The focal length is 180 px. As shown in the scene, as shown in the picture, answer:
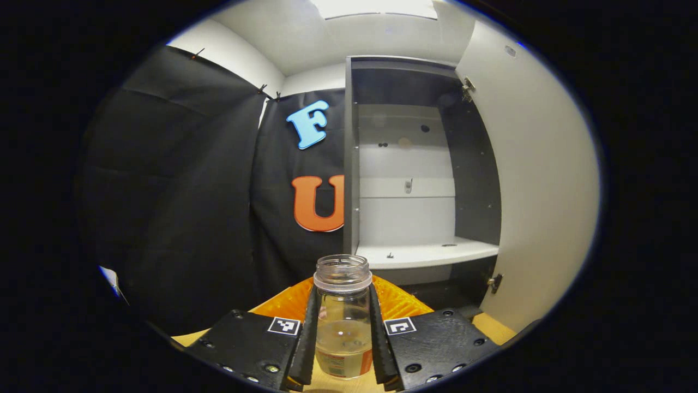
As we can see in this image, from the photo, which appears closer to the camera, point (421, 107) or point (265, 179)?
point (421, 107)

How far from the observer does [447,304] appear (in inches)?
13.00

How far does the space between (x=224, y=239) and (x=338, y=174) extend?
25.50 inches

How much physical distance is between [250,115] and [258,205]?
56.5cm

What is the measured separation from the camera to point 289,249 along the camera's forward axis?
0.774 metres

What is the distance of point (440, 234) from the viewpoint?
517 millimetres

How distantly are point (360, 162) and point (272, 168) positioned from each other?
1.609ft

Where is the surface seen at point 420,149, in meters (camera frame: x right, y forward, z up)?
(0.254, 0.547, 0.192)

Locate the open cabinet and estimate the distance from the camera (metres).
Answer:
(419, 180), 0.539 metres

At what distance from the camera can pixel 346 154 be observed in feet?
1.020

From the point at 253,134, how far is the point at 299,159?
0.327 metres

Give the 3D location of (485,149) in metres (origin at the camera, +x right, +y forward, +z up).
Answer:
(0.339, 0.314, 0.138)

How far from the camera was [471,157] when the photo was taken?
1.277ft

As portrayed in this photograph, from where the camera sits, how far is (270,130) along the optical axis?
0.845 m

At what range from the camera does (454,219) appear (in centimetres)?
51.3

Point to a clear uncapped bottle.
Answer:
(343, 319)

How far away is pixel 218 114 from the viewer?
579mm

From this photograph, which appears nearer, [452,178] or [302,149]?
[452,178]

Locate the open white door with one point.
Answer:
(539, 180)

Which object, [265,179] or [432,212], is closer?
[432,212]
